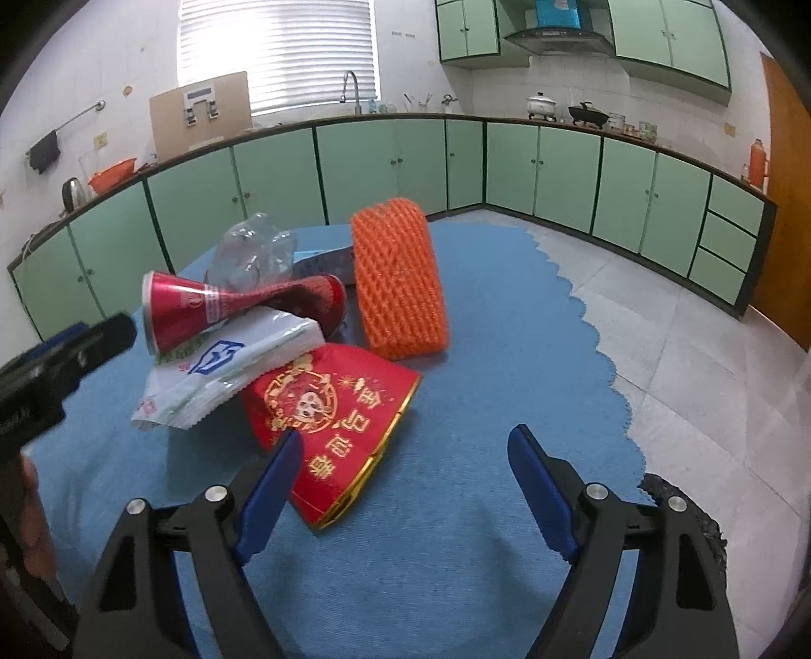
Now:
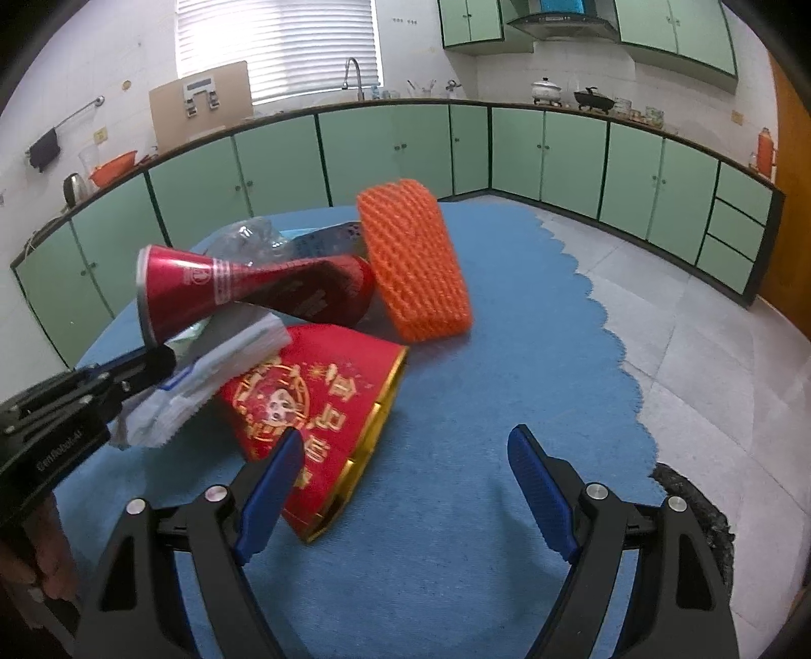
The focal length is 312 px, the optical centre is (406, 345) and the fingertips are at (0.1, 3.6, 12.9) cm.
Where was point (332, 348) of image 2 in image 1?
[348, 364]
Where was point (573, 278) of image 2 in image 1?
[566, 300]
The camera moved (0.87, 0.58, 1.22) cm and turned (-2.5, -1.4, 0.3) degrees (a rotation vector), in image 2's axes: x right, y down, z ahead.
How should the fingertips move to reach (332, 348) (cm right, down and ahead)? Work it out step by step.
Match in image 1: (348, 364)
Lens distortion: small
Without the rotation = (348, 364) rotated by (2.5, 1.4, -0.3) degrees = (356, 351)
Disparity in x = 356 − 332 = 24 px
Pixels from centre = 356 − 406 = -50 px
Depth = (focal length × move right − pixels from centre × move ahead) / disparity = (312 × 0.87 − (-50) × 1.22) / 24 = (271.44 − (-61)) / 24 = 332.44 / 24 = 13.9 cm
Right of the camera = (x − centre x) × depth / focal length = (332 − 406) × 13.9 / 312 = -3.3 cm
Down from the camera = (y − centre y) × depth / focal length = (348 − 345) × 13.9 / 312 = 0.1 cm
Offset = (right, down, depth) − fingertips = (-3.3, 0.1, 13.9) − (0.1, 3.6, 12.9) = (-3.4, -3.5, 1.0) cm
Would the fingertips close on that exact spot? no
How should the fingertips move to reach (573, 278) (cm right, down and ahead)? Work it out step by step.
Match in image 1: (566, 300)
Lens distortion: too large to triangulate
Depth ≈ 23.8 cm
Right of the camera ≈ 14.5 cm
Down from the camera ≈ -5.9 cm
Offset = (right, down, depth) − fingertips = (14.5, -5.9, 23.8) − (0.1, 3.6, 12.9) = (14.4, -9.5, 10.9) cm
Would the fingertips close on that exact spot? no
